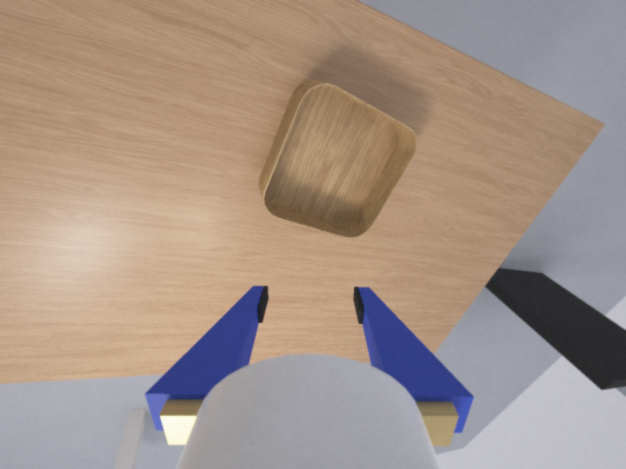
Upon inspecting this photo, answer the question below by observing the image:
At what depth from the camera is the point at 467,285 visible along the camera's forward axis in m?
0.735

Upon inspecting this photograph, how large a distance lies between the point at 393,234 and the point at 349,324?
26.3cm

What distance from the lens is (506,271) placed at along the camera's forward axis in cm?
228.7

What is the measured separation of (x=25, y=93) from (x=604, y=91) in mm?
2540

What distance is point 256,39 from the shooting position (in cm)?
34.4

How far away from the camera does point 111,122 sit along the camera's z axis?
0.350 metres

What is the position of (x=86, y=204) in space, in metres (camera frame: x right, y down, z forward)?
(-0.318, -0.042, 0.392)

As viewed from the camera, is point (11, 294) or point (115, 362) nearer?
point (11, 294)

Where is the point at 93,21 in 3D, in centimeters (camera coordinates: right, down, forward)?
(-23.5, -22.8, 29.9)

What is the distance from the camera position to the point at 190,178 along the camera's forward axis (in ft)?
1.346

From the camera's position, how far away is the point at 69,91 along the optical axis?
1.062 feet

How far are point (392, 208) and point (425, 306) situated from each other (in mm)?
344

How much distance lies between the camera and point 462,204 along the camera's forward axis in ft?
1.898

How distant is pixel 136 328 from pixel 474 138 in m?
0.716

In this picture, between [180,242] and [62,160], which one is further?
[180,242]

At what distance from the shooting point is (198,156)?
0.397 meters

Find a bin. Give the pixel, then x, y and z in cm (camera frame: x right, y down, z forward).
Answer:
(334, 161), at (3.4, -11.7, 45.2)
